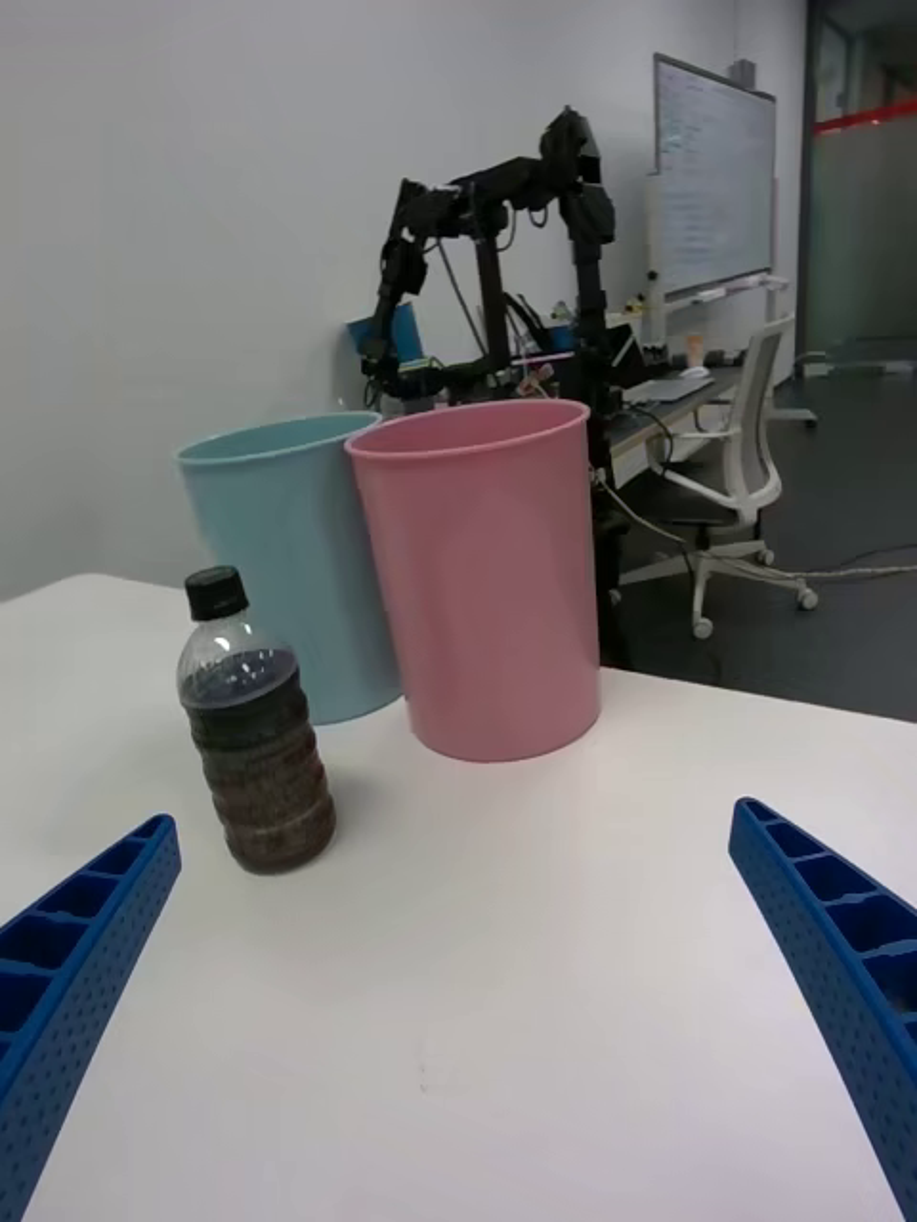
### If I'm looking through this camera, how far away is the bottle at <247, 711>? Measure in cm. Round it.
40 cm.

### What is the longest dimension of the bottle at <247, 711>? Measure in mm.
182 mm.

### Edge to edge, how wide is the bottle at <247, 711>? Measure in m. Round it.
0.06 m.

